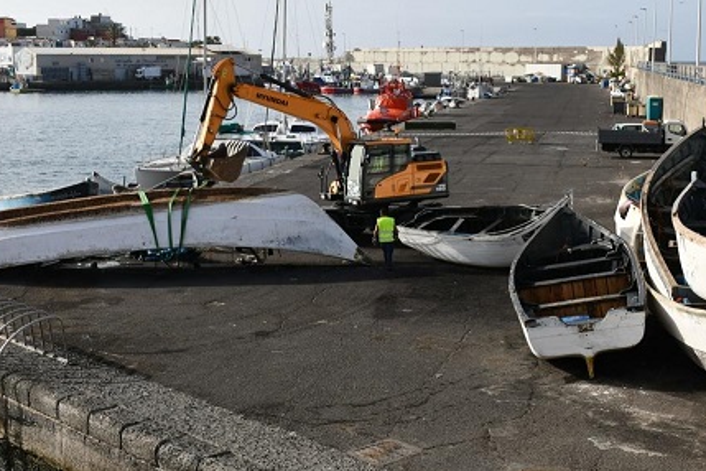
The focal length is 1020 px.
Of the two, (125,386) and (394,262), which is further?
(394,262)

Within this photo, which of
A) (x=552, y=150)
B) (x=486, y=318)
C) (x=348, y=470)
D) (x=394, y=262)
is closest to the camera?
(x=348, y=470)

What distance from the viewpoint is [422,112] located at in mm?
77340

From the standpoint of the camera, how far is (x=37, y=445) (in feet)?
43.9

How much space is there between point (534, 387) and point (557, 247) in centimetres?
423

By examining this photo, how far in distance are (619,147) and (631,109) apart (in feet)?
96.5

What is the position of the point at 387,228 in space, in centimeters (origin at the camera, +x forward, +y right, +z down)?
(1981, 67, -14)

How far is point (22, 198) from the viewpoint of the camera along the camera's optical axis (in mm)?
28072

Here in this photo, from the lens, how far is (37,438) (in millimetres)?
13355

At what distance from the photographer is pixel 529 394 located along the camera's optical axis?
13059mm

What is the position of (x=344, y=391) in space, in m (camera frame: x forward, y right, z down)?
(13.23, -0.11, 2.00)

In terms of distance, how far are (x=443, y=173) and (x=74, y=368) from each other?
11.8 m

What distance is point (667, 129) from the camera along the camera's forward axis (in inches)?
1716

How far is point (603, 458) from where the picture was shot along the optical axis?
11001mm

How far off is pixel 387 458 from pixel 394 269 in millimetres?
9283

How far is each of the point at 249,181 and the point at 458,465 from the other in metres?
25.1

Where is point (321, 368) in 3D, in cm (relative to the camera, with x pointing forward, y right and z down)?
(1416, -43, 182)

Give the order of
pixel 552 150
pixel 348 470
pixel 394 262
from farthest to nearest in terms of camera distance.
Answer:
pixel 552 150, pixel 394 262, pixel 348 470

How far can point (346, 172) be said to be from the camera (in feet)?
78.3

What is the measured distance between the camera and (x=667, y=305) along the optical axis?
1368 centimetres

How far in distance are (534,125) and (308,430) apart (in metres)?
50.1

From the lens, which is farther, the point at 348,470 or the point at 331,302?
the point at 331,302

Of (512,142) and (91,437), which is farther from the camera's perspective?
(512,142)
